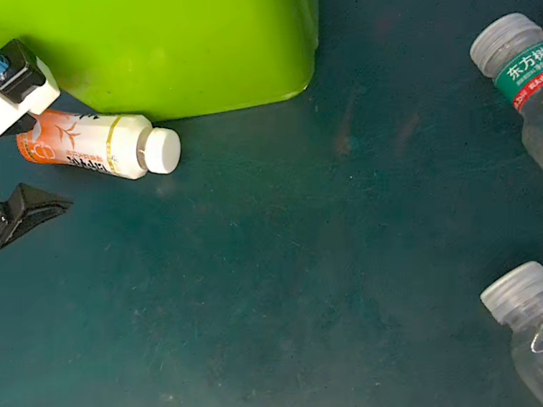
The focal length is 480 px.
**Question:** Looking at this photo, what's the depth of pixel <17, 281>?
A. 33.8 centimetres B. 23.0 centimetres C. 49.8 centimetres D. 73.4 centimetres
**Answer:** C

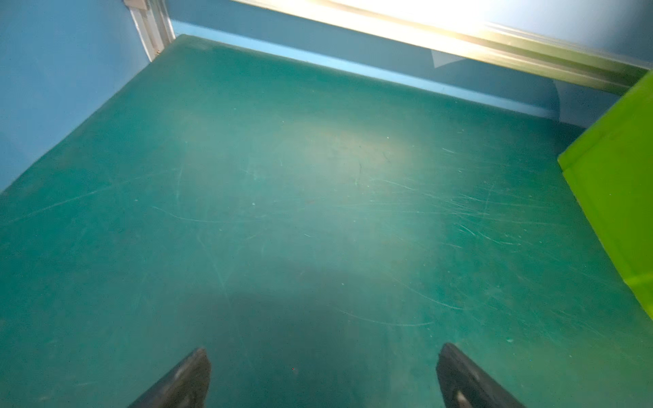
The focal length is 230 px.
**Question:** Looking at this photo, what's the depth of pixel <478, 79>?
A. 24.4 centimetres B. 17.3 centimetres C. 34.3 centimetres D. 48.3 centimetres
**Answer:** C

